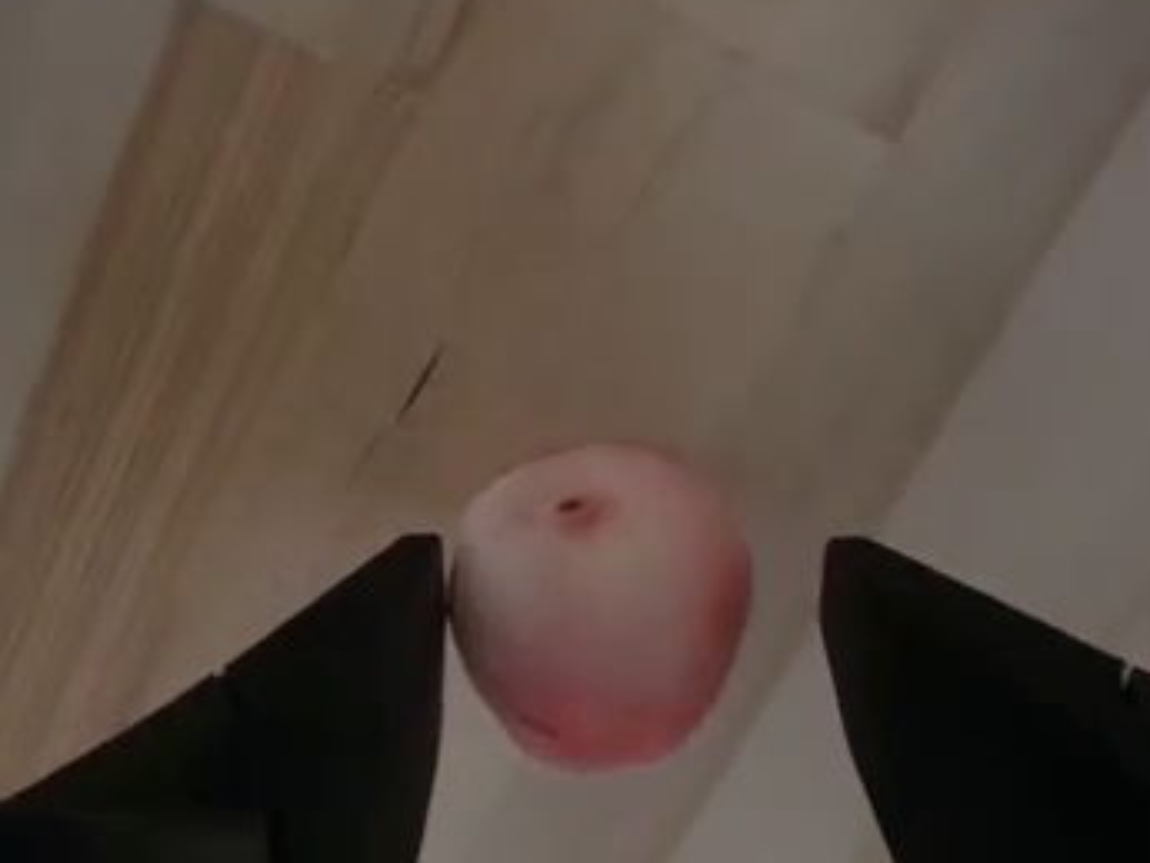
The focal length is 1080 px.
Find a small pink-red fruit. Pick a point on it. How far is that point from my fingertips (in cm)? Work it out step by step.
Where the fingertips would meet: at (641, 595), depth ≈ 11.0 cm
Small pink-red fruit: at (605, 548), depth ≈ 9.5 cm
Forward = object depth − fingertip depth = 9.5 − 11.0 = -1.5 cm
Right of the fingertips ≈ -0.5 cm
Down from the fingertips ≈ -0.7 cm
Straight-line distance = √(forward² + right² + down²) = √((-1.5)² + (-0.5)² + (-0.7)²) = 1.7 cm
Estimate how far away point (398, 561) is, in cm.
9.9
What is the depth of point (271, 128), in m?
0.11
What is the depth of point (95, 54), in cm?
10.3
